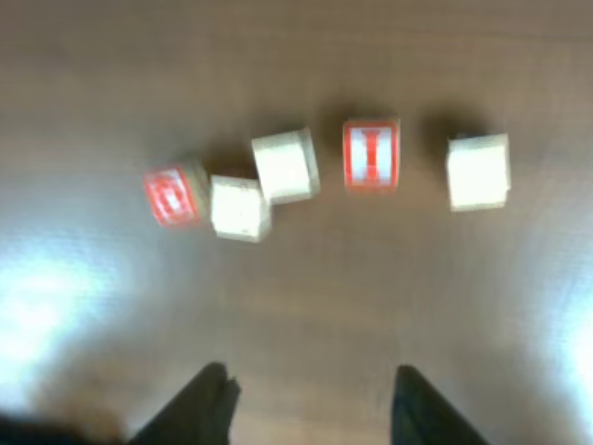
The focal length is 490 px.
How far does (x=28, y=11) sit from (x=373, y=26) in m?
0.252

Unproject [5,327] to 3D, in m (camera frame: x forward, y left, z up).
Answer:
(0.438, 0.255, -0.092)

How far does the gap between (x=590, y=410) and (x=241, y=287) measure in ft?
0.843

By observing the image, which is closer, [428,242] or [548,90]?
[548,90]

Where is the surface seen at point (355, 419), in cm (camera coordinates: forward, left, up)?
(37.7, -4.6, -15.0)

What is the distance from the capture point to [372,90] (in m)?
0.313

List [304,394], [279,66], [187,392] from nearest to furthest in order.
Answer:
[187,392]
[279,66]
[304,394]

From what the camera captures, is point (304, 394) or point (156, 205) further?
point (304, 394)

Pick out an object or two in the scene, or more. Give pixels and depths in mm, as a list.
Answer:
- beige block [480, 172]: 281 mm
- red block [175, 193]: 333 mm

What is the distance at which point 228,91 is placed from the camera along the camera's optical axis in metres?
0.336

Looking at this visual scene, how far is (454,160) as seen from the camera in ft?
0.928

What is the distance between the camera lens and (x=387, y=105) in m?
0.313

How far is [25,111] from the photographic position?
37.8 cm

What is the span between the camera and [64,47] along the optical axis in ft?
1.171

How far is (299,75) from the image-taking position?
321mm

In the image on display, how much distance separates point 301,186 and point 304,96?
0.062m

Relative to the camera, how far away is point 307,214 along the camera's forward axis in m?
0.345

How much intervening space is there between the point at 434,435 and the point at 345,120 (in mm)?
273
